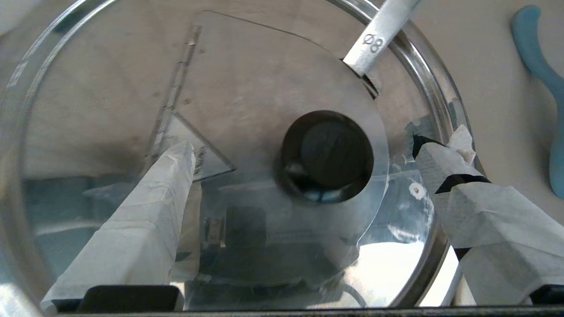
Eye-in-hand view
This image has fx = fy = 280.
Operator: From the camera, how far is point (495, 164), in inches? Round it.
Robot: About 7 inches.
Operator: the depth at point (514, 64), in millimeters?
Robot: About 212 millimeters.
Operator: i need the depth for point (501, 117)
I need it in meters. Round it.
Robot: About 0.20 meters.
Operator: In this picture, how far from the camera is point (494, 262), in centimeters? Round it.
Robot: About 7 centimeters.
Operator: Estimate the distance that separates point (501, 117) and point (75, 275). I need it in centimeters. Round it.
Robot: About 25 centimeters.
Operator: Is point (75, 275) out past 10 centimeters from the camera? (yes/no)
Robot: No.
